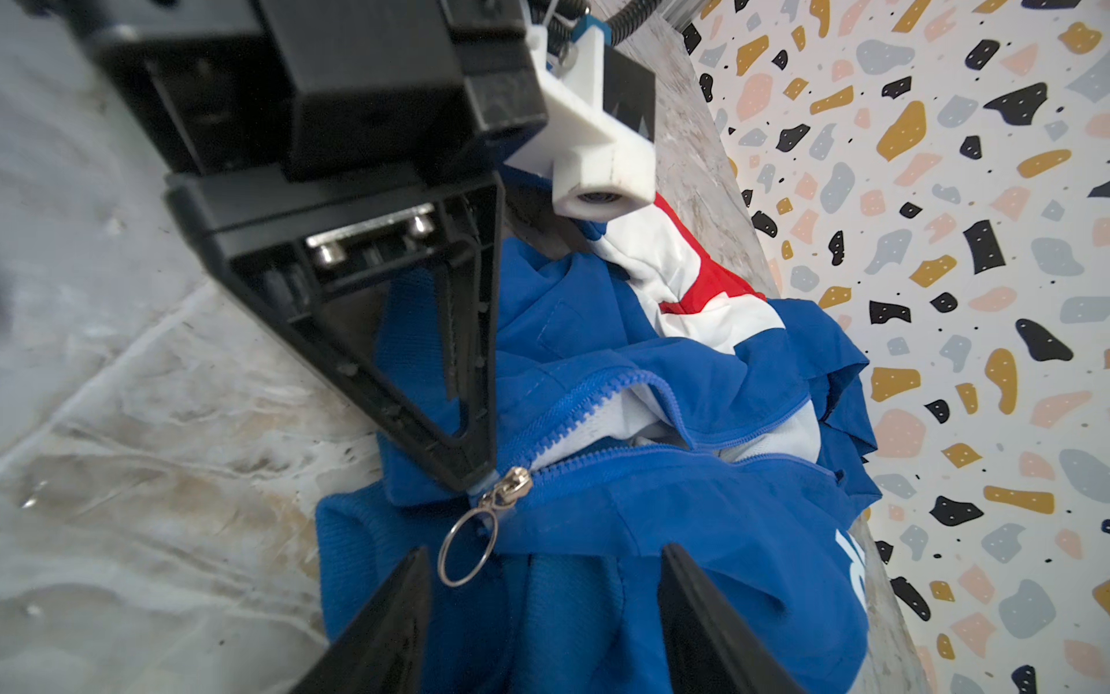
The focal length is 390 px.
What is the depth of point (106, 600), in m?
0.102
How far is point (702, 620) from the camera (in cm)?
7.0
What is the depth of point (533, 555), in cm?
13.2
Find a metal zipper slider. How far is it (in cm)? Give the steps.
Position in the image: (510, 490)
Opposite edges: (442, 582), (523, 467)
Apparent span = √((523 - 442)² + (582 - 467)²) = 141 px
Real span ≈ 4.7 cm
Distance = focal length × real span / apparent span = 390 × 4.7 / 141 = 13.0 cm
